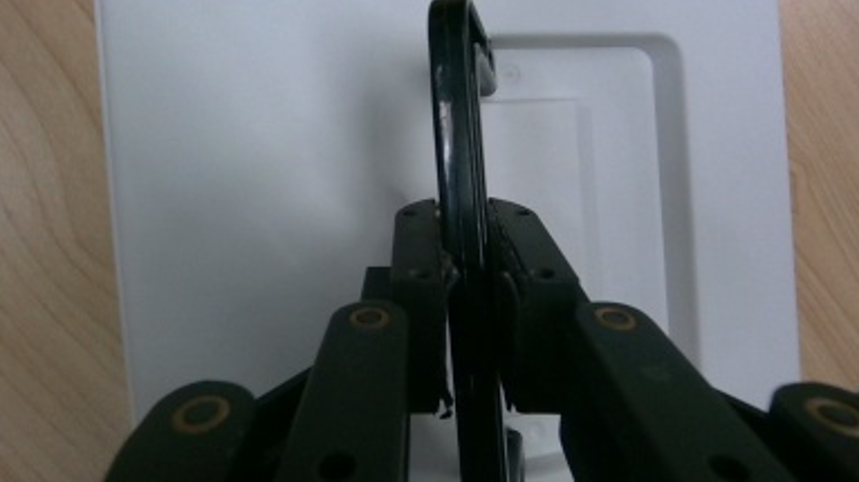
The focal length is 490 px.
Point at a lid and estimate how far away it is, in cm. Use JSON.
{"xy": [259, 169], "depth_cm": 11.0}
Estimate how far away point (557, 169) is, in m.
0.14
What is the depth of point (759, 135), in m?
0.14
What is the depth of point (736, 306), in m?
0.14
